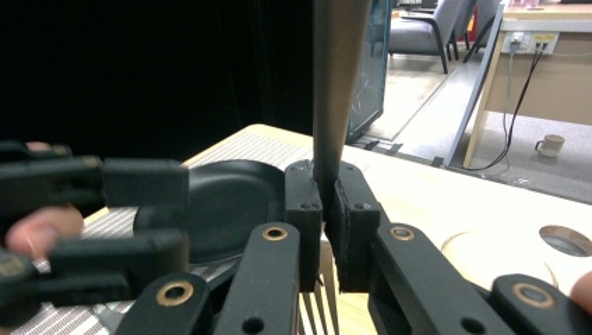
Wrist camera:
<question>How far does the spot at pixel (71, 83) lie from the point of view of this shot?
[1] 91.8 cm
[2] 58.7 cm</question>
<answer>1</answer>
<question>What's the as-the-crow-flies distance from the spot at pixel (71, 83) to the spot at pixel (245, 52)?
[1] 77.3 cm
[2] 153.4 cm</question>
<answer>1</answer>
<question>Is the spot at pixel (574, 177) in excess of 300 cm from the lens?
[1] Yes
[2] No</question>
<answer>2</answer>
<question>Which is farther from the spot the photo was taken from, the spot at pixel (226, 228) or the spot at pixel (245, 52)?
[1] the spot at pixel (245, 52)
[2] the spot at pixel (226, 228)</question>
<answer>1</answer>
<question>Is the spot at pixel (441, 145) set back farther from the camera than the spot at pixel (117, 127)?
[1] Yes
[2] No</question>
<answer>1</answer>
